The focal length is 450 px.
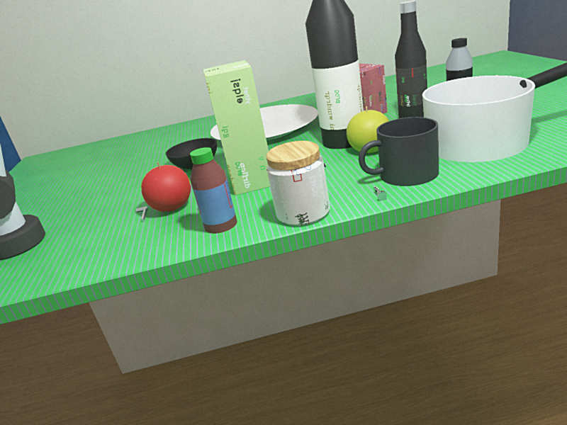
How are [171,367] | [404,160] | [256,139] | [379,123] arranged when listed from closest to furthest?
[404,160] < [256,139] < [379,123] < [171,367]

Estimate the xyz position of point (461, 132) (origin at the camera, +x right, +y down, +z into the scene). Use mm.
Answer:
(280, -125, 714)

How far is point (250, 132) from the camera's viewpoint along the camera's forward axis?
29.06 inches

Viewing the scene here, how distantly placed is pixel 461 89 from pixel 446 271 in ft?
3.393

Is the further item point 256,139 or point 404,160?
point 256,139

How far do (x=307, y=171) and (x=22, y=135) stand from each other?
997 mm

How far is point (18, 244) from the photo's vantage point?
716mm

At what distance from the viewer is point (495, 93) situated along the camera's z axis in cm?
81.3

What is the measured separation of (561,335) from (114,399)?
4.895ft

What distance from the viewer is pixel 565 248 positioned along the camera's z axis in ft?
6.022

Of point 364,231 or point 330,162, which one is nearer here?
point 364,231

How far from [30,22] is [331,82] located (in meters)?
0.818

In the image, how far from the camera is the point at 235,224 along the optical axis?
26.86 inches

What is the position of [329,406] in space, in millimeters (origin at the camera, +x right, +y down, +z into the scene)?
(140, 588, 1372)

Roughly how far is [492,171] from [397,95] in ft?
1.016

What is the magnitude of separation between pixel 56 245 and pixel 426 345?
1217mm

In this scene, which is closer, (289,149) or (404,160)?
(289,149)

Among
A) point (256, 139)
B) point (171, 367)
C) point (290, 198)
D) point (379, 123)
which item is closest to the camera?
point (290, 198)

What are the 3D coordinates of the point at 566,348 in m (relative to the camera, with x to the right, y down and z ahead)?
(0.878, 0.421, 1.407)

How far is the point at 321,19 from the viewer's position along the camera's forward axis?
30.81 inches

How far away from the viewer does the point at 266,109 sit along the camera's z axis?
1.179 meters

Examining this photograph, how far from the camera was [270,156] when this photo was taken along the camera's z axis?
62.1 centimetres

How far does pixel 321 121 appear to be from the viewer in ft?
2.907
